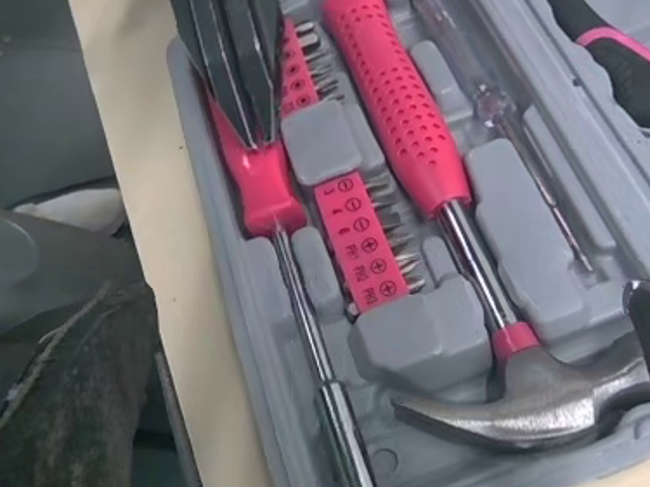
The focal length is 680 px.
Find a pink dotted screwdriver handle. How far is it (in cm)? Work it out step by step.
Location: (406, 118)
Opposite edges: (368, 112), (425, 86)
Size in the image = sqrt((425 - 368)^2 + (112 - 86)^2) = 63 px
Real size ≈ 2.1 cm
Depth = focal length * real size / size in the image = 680 * 2.1 / 63 = 22.7 cm
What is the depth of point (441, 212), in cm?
21.6
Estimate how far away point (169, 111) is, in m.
0.272
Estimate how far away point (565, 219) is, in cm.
21.1
